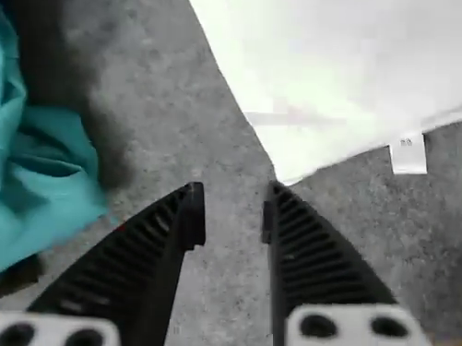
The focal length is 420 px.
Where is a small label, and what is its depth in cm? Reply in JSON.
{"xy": [408, 152], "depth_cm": 19.5}
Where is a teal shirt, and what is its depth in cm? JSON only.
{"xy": [27, 159], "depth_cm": 19.3}
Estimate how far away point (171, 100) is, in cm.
21.5
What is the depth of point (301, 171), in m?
0.192
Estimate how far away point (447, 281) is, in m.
0.203
